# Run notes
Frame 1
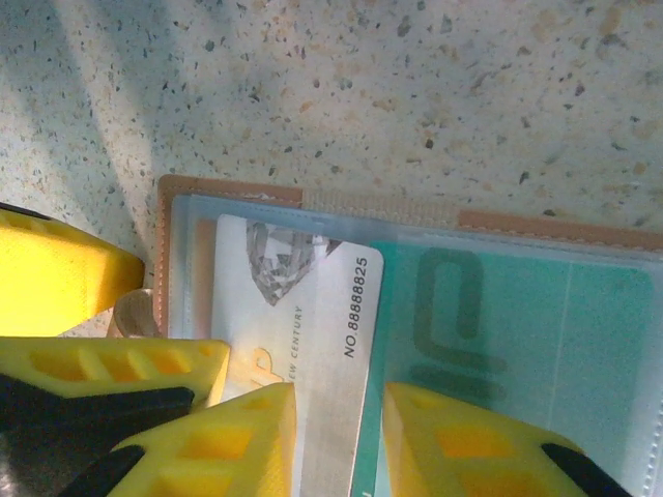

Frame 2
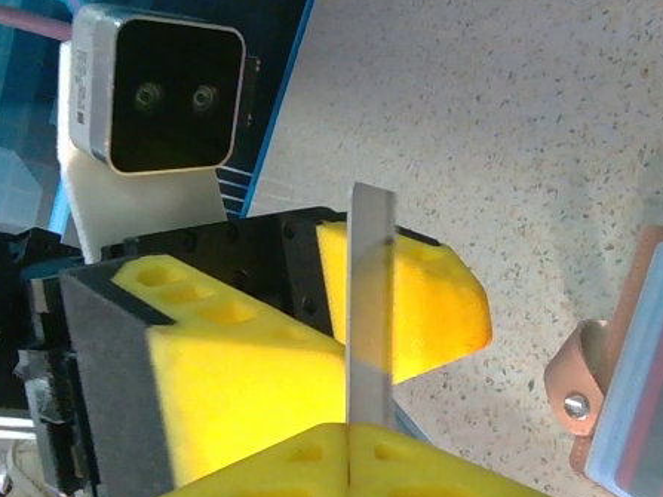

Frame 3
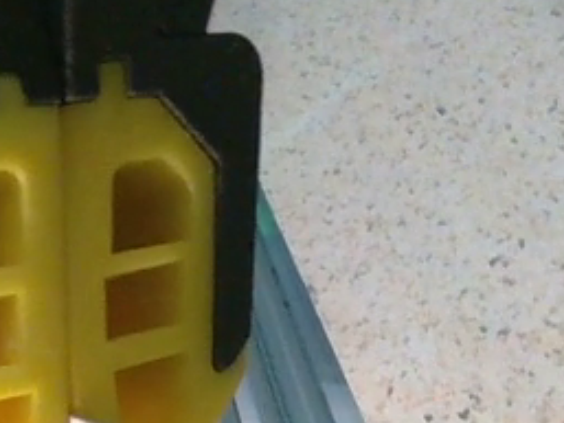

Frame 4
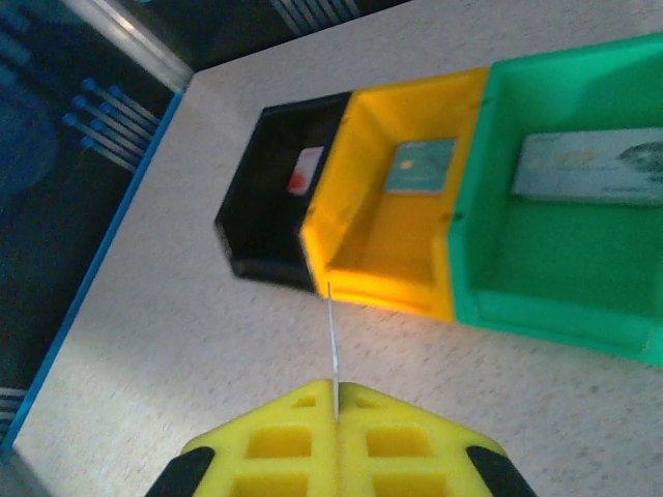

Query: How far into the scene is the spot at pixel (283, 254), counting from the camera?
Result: about 17.0 inches
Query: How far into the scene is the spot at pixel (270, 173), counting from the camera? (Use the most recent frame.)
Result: about 17.1 inches
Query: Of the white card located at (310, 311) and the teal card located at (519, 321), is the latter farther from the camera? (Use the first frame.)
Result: no
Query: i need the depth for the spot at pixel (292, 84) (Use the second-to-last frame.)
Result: about 18.4 inches
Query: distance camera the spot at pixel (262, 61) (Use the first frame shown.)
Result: about 4.5 inches
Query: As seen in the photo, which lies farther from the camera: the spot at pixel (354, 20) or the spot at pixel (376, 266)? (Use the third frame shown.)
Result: the spot at pixel (354, 20)
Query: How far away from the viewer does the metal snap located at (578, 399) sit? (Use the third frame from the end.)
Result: about 9.0 inches
